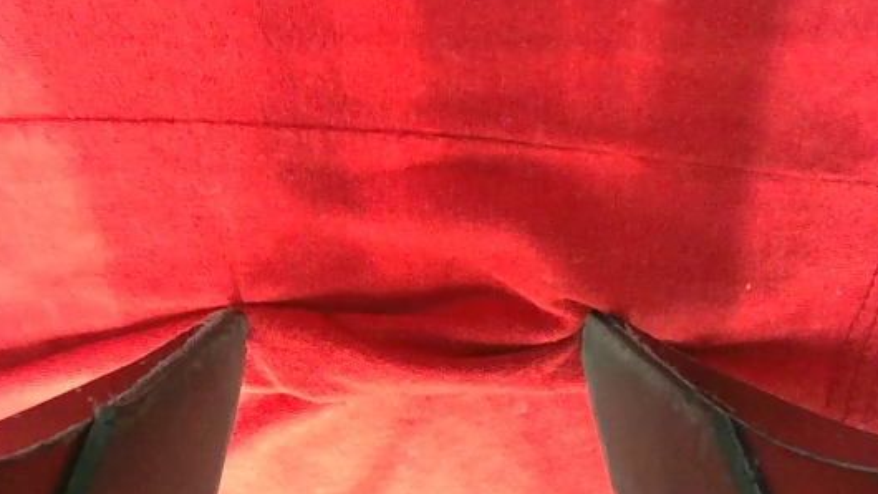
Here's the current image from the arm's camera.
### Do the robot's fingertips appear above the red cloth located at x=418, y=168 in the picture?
No.

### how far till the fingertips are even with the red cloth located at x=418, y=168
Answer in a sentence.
In the pointing direction, the distance still to close between the jaws and the red cloth is 0.6 in.

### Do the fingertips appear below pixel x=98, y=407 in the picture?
No.

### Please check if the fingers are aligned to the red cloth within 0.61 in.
no

